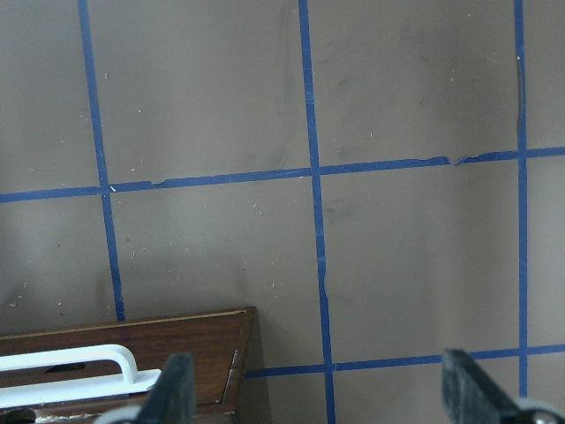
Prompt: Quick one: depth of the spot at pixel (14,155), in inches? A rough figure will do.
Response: 18in

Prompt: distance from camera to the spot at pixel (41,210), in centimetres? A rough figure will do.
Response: 48cm

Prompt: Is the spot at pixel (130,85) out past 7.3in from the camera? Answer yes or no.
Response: yes

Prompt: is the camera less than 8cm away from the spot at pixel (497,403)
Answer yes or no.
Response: no

